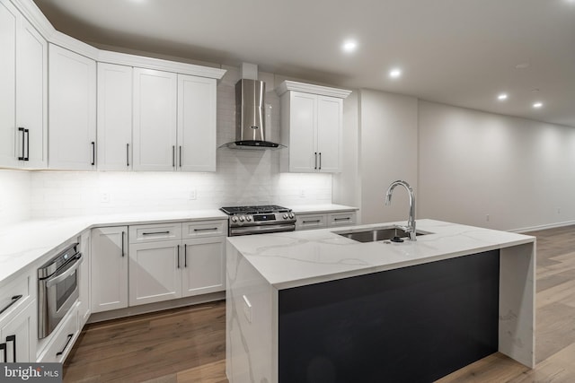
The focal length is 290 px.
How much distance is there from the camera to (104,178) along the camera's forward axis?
3109 mm

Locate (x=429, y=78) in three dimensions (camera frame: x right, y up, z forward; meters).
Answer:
(2.02, 1.62, 4.10)

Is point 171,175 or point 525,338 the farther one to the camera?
point 171,175

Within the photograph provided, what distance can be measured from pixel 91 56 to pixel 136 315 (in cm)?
254

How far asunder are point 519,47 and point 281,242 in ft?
11.4

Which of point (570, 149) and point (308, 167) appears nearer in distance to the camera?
point (308, 167)

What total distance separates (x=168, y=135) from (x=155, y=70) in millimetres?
683

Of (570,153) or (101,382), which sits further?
(570,153)

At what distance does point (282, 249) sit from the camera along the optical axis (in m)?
1.67

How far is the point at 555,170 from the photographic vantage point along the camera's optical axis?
7.49m

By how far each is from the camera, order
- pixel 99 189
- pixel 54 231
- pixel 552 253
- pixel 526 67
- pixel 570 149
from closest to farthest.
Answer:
pixel 54 231, pixel 99 189, pixel 526 67, pixel 552 253, pixel 570 149

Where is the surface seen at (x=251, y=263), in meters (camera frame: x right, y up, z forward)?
(-0.18, -0.36, 1.43)

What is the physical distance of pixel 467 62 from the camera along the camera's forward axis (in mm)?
3547

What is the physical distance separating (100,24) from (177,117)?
103 cm

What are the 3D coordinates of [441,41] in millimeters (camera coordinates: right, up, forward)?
(1622, 1579, 3020)

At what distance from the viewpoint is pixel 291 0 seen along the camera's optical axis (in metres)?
2.34

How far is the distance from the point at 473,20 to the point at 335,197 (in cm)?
265

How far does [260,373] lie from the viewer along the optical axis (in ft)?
4.37

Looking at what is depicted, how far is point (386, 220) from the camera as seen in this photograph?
15.6 feet

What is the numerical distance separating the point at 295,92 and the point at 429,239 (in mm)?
2530

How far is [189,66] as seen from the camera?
123 inches

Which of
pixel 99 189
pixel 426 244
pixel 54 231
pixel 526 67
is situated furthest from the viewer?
pixel 526 67

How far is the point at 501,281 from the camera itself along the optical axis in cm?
221
